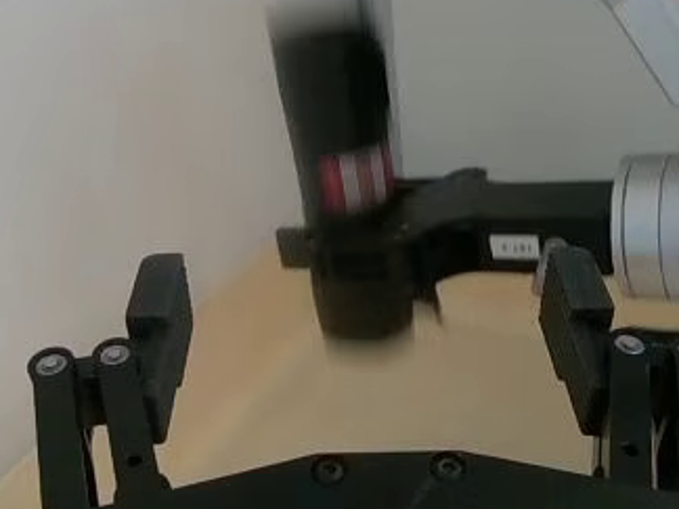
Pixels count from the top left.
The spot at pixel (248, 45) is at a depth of 62 cm.
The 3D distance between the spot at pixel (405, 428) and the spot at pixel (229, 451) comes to 11 cm.
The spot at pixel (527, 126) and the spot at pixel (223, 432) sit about 42 cm from each other.
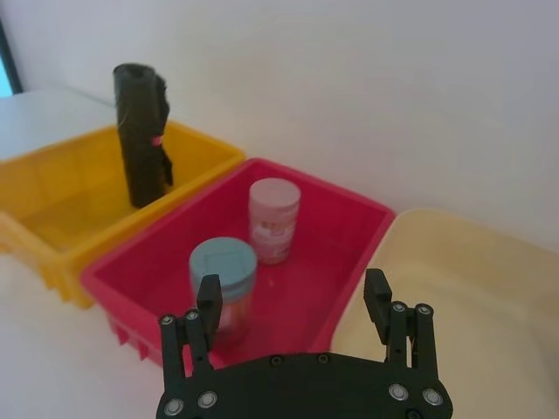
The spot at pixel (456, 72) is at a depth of 36 cm.
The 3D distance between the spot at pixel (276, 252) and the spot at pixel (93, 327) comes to 18 cm.
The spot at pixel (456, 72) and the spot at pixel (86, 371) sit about 44 cm from each other.
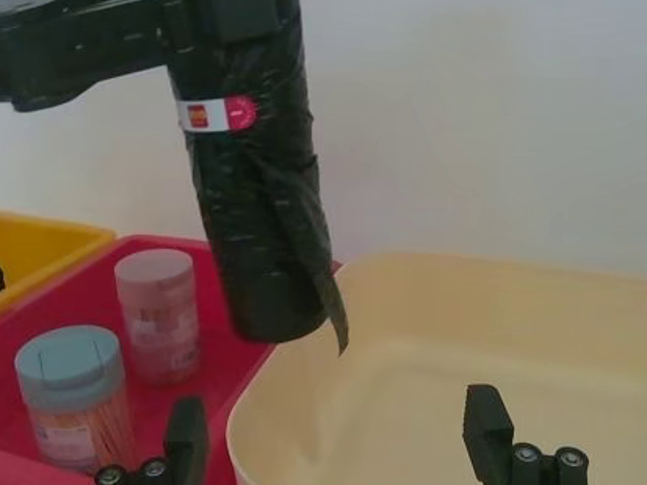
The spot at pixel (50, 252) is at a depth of 50 cm.
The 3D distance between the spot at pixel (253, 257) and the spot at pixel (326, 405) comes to 19 cm.
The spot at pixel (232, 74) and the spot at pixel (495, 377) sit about 31 cm from each other.
